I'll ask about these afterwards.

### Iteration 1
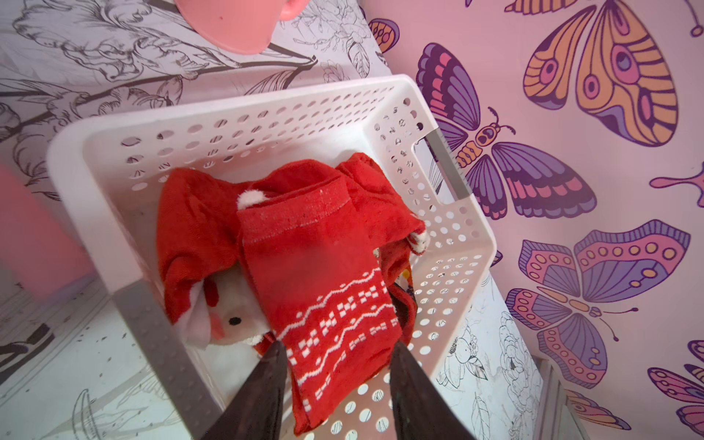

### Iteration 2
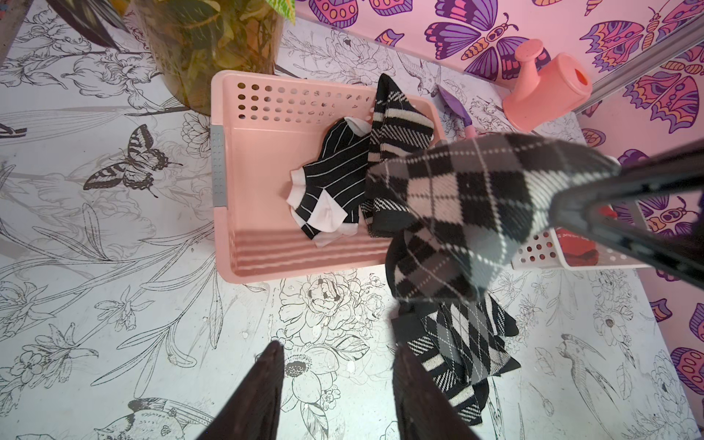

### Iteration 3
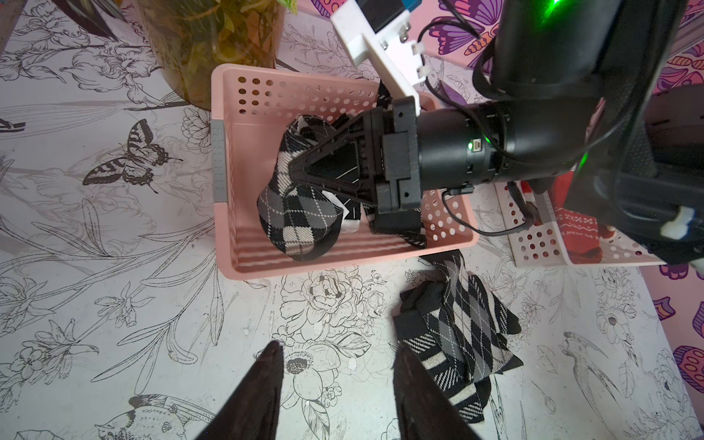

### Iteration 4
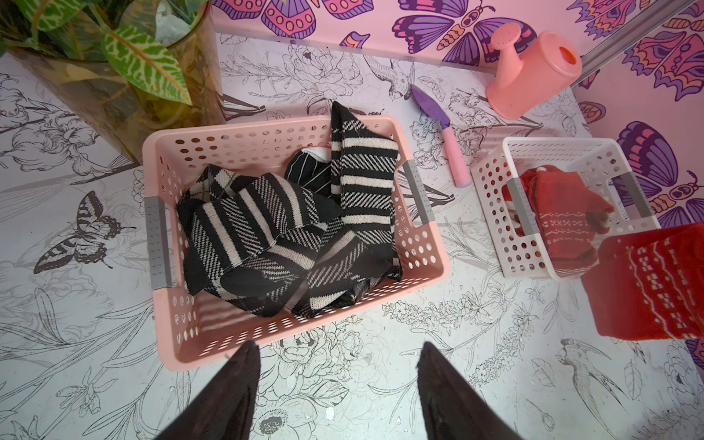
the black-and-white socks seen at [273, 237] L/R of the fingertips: left
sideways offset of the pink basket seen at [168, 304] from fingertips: left 5.6 inches
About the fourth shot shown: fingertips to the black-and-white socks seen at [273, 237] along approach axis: 6.5 inches
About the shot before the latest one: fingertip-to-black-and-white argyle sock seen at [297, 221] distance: 5.5 inches
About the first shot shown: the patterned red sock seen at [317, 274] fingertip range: 2.1 inches
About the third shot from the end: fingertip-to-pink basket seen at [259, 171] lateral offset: left 4.2 inches
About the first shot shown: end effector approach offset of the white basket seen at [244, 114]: 3.9 inches
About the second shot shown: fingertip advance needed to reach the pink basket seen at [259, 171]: 9.9 inches
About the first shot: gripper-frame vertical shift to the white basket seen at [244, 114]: up 2.8 inches
